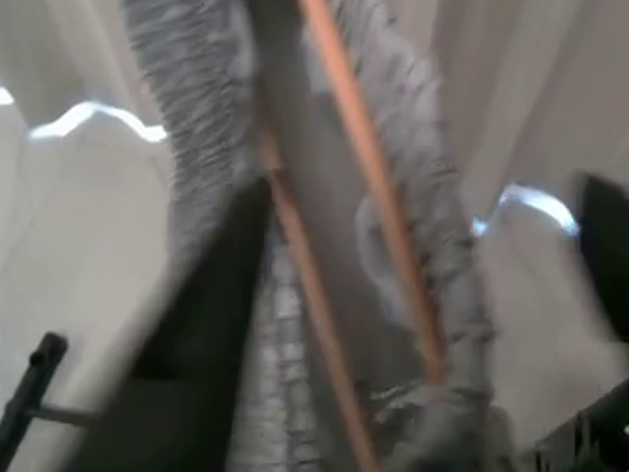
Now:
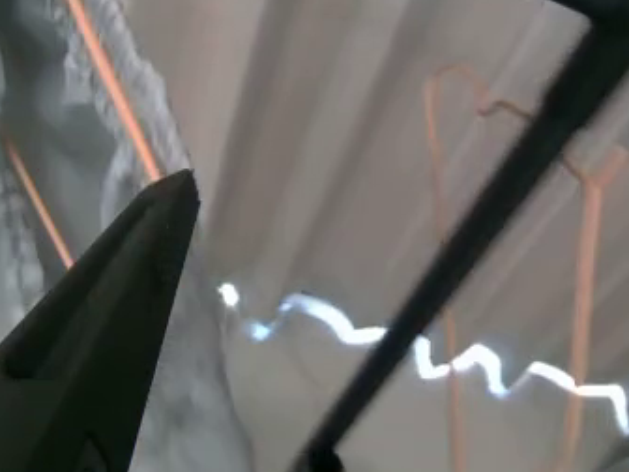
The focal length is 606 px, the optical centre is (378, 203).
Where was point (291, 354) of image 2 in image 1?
[513, 249]
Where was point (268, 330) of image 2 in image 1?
[486, 225]
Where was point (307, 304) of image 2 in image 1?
[524, 195]
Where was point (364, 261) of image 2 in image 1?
[590, 147]
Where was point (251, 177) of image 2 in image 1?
[460, 67]
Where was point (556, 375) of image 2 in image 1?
out of view
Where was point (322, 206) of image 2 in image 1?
[542, 92]
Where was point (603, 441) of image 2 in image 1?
out of view
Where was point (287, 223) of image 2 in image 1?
[502, 114]
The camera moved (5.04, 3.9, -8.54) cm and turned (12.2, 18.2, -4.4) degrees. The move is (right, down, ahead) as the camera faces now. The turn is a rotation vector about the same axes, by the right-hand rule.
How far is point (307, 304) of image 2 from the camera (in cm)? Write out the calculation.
In image 1: (524, 195)
Lens distortion: small
Without the rotation = (524, 195) rotated by (-12.2, -18.2, 4.4) degrees = (324, 329)
Parallax in y = 329 - 304 = 25 px
Pixels from centre = 329 - 203 = 126 px
Depth = (focal length · move down - pixels from centre · move ahead) / parallax = (606 · 3.9 - 126 · (-8.54)) / 25 = (2363.4 - (-1076.04)) / 25 = 3439.44 / 25 = 137.6 cm
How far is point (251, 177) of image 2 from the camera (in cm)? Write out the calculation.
In image 1: (460, 67)
Lens distortion: small
Without the rotation = (460, 67) rotated by (-12.2, -18.2, 4.4) degrees = (271, 198)
Parallax in y = 198 - 177 = 21 px
Pixels from centre = 198 - 203 = -5 px
Depth = (focal length · move down - pixels from centre · move ahead) / parallax = (606 · 3.9 - (-5) · (-8.54)) / 21 = (2363.4 - 42.7) / 21 = 2320.7 / 21 = 110.5 cm
